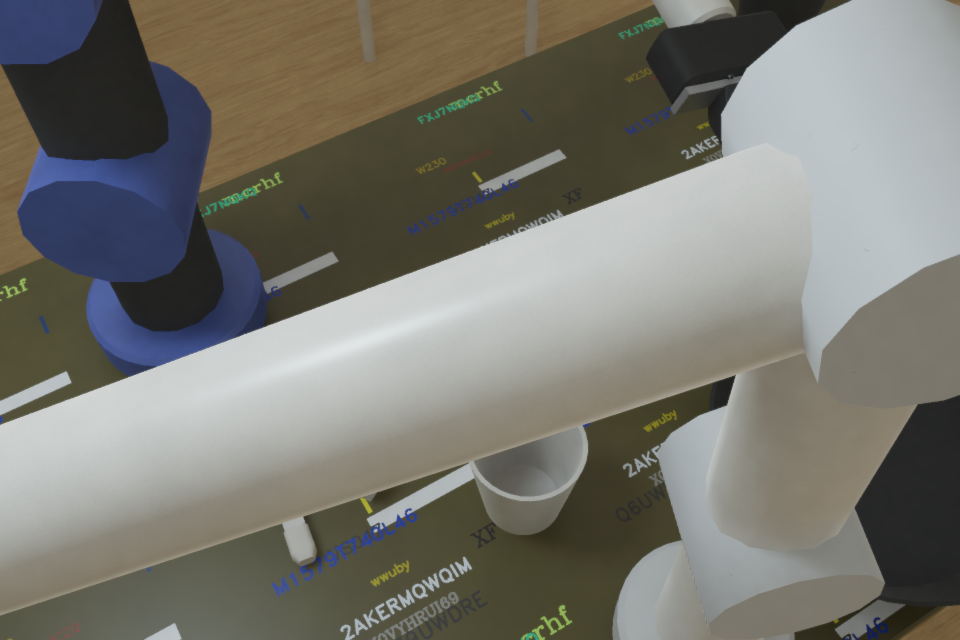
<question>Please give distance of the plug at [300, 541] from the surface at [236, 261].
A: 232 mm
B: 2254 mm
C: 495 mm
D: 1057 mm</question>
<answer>A</answer>
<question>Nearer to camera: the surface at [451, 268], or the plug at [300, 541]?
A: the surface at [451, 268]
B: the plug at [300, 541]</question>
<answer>A</answer>
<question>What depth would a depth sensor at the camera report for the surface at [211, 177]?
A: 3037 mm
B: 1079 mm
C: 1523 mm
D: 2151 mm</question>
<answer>D</answer>
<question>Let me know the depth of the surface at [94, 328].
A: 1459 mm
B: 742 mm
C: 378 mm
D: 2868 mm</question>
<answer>B</answer>
